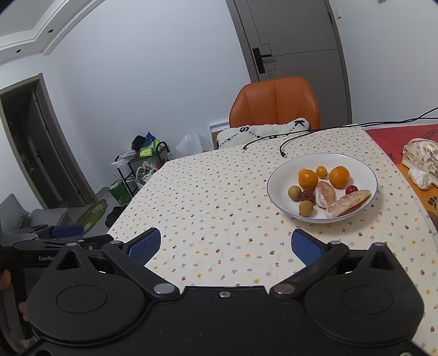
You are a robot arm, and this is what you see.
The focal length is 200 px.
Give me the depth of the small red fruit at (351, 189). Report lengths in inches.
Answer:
Around 12.0 in.
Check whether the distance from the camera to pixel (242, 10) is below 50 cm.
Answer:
No.
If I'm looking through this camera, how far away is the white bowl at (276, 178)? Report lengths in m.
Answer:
It's 0.391 m away.
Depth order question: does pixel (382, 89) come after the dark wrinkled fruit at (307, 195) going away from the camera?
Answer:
Yes.
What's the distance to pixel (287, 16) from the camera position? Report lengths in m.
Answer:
That's 1.229 m.
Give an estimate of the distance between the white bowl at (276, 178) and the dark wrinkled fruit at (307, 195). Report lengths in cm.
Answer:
The distance is about 8.0 cm.
